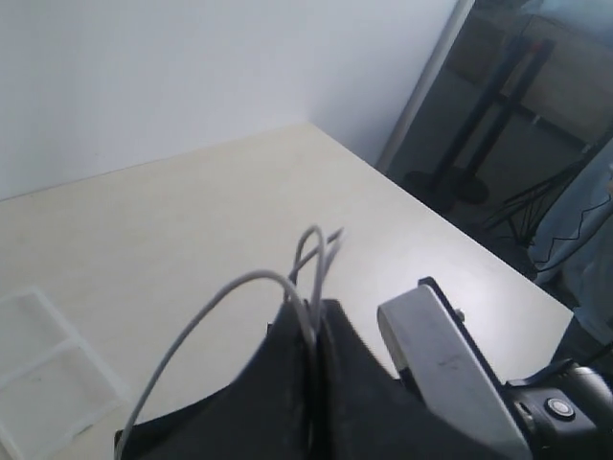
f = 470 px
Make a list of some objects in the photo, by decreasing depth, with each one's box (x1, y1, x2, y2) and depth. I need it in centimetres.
black metal stand: [456, 39, 555, 204], 286.4 cm
black metal stand: [401, 36, 532, 213], 268.1 cm
clear plastic tray: [0, 288, 125, 460], 49.5 cm

